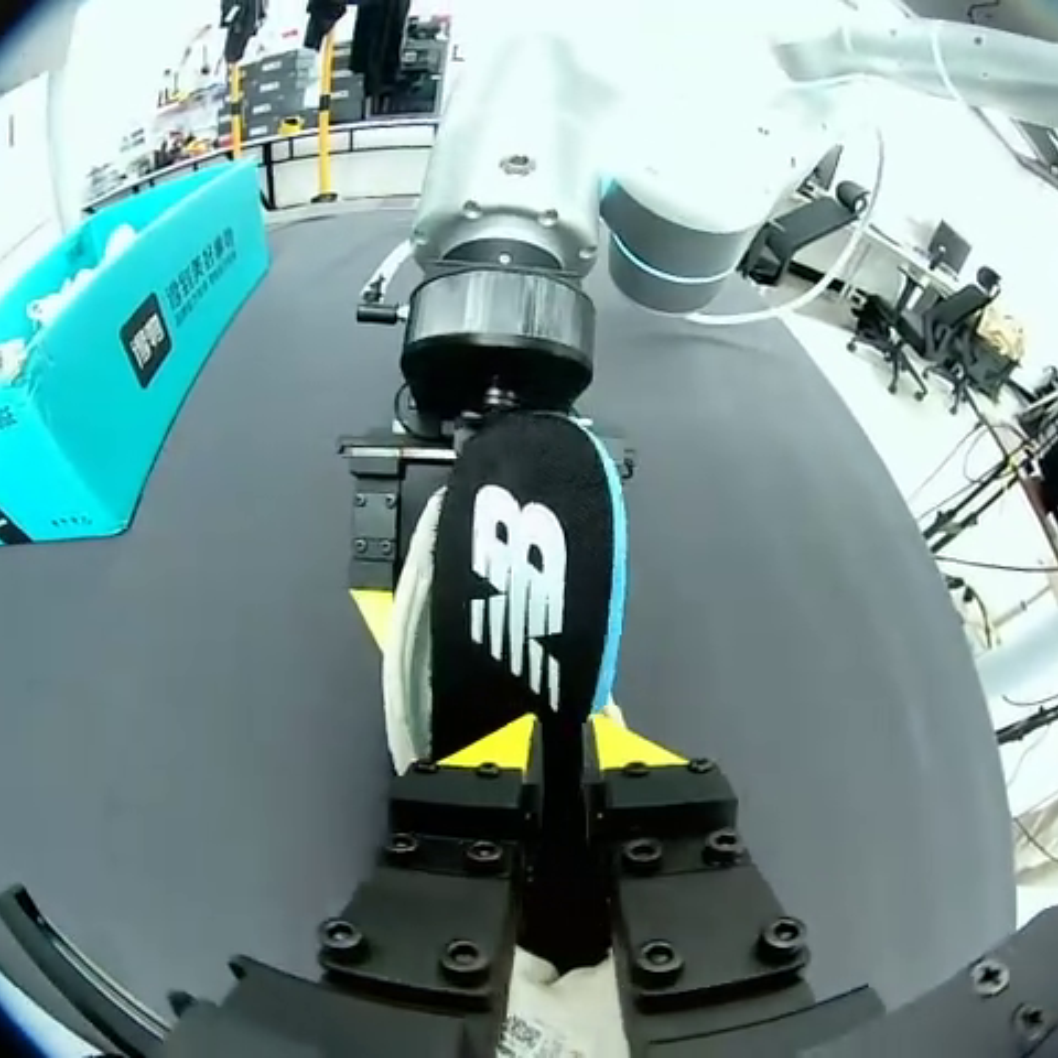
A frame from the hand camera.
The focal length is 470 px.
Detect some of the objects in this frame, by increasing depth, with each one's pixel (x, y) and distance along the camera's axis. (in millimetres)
- black office chair: [770, 252], 1738 mm
- black office chair: [876, 316], 2378 mm

